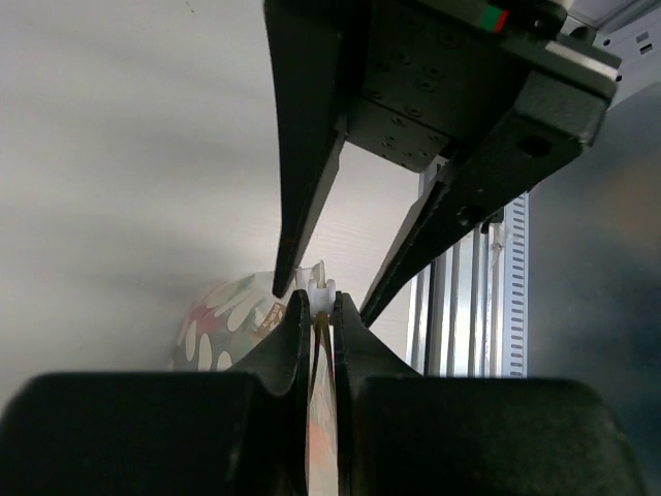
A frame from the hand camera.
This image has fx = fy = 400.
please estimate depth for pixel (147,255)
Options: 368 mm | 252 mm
368 mm
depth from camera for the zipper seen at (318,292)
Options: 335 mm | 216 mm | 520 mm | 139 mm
139 mm
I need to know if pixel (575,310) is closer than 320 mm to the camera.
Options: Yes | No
No
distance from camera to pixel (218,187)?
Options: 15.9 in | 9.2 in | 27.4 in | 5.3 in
15.9 in
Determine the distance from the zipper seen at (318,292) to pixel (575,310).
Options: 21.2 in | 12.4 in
21.2 in
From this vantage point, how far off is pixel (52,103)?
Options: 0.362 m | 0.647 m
0.362 m
